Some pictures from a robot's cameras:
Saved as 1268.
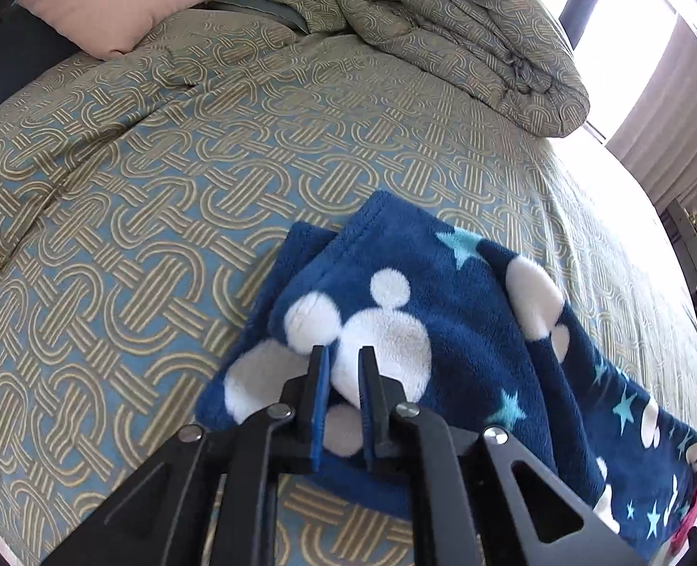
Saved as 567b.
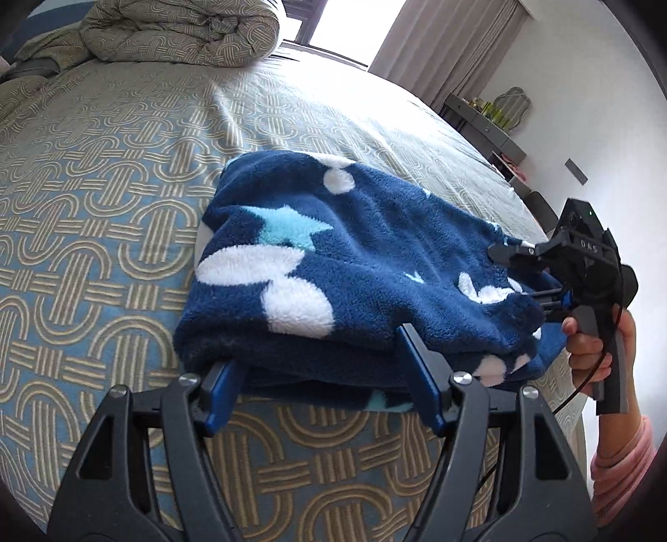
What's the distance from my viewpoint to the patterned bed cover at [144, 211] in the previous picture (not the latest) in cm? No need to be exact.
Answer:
About 19 centimetres.
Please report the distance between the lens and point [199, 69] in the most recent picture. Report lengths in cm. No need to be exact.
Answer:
Depth: 43 centimetres.
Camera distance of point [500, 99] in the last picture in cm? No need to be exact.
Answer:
About 190 centimetres from the camera.
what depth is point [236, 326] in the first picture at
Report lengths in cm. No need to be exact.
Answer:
Somewhere near 17 centimetres.
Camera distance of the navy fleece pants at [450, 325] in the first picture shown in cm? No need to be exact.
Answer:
Approximately 16 centimetres.
